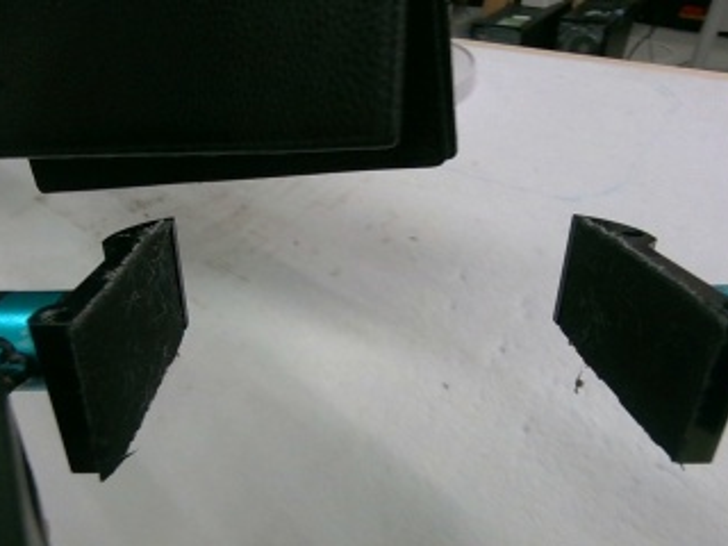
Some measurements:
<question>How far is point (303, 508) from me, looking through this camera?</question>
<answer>14.5 cm.</answer>
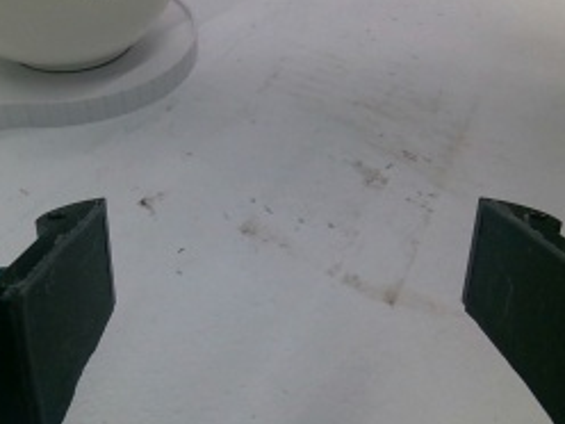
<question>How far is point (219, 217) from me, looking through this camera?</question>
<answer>23.0 cm.</answer>
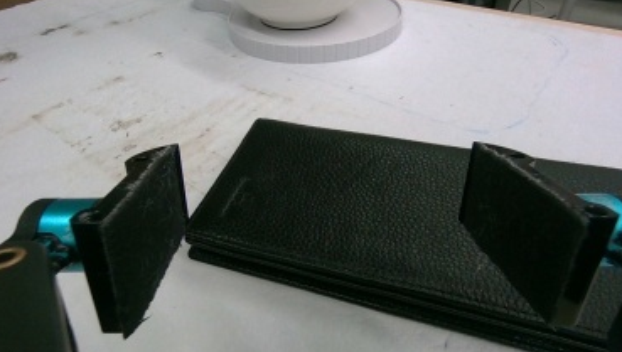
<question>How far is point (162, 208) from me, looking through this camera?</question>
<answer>9.1 cm.</answer>
